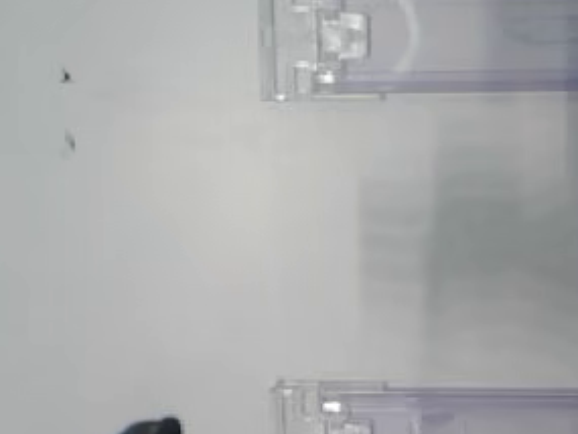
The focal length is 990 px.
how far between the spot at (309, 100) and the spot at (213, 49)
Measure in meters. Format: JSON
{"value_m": 0.033}
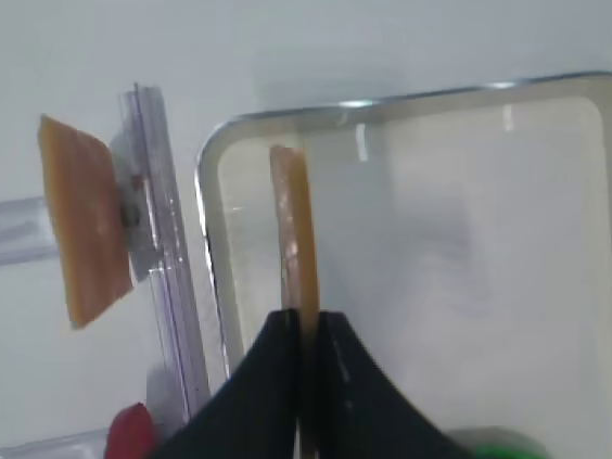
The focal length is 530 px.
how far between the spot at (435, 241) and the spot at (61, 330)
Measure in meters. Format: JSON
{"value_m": 0.221}
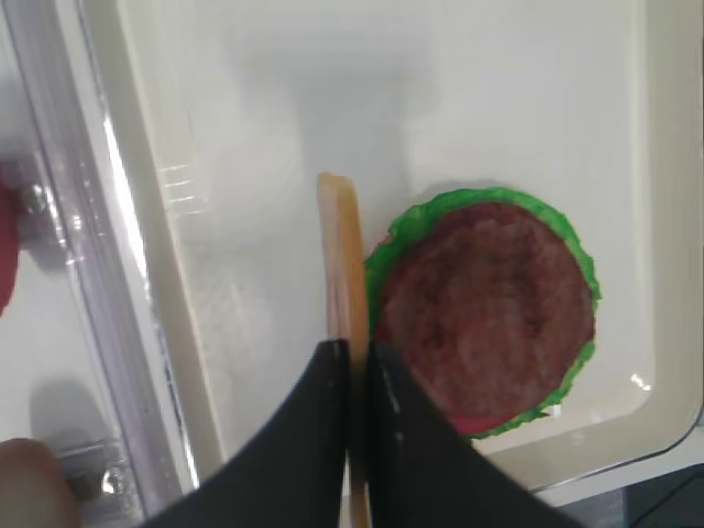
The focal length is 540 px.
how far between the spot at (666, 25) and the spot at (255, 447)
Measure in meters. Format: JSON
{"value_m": 0.264}
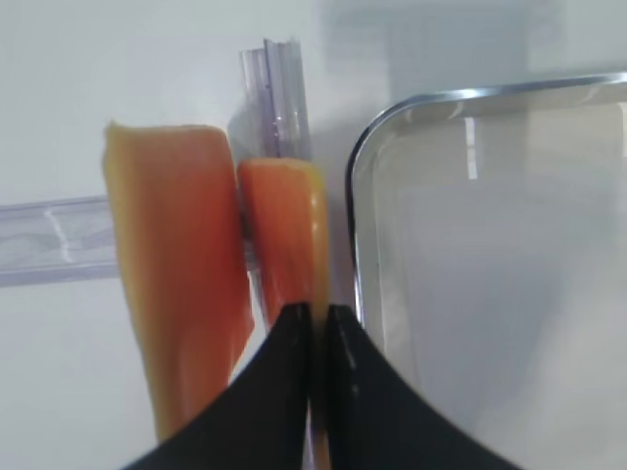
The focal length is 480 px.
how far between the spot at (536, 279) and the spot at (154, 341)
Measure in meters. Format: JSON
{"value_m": 0.159}
